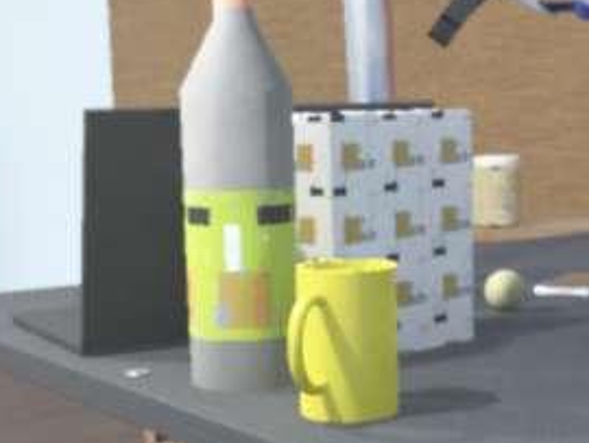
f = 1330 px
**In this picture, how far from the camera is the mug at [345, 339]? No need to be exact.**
Approximately 916 mm.

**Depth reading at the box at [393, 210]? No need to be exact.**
1147 mm or so.

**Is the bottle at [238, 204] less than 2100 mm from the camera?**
yes

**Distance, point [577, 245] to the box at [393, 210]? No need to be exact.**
Around 912 mm.

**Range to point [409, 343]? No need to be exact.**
Close to 1168 mm.

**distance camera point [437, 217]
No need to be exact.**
Estimated at 1184 mm.

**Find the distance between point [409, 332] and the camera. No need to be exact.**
The camera is 1167 mm from point [409, 332].

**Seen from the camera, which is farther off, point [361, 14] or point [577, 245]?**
That's point [577, 245].

